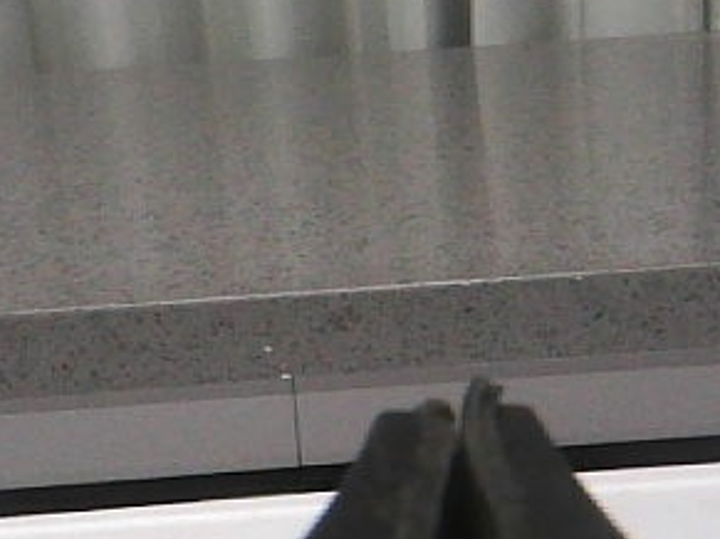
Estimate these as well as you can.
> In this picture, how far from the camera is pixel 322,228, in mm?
Pixel 322,228 sits about 611 millimeters away.
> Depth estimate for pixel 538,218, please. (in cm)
59.1 centimeters, roughly.
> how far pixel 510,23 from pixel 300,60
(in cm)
Approximately 20.1 centimeters.
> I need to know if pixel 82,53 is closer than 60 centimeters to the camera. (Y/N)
N
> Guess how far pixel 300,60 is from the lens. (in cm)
Around 112.8 centimeters.
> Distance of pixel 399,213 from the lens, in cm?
Approximately 62.3 centimeters.
